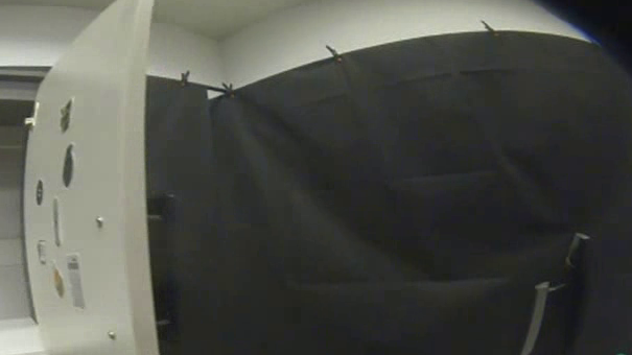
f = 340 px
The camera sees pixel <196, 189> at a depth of 136 cm.
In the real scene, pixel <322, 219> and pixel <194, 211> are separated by 52 cm, point to point.
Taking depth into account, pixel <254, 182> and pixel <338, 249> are 46 cm apart.
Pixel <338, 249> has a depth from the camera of 115 cm.
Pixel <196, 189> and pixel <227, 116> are 42 cm apart.
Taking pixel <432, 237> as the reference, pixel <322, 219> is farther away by 18 cm.
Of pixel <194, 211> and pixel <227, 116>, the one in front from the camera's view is pixel <194, 211>.
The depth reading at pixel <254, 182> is 136 cm.
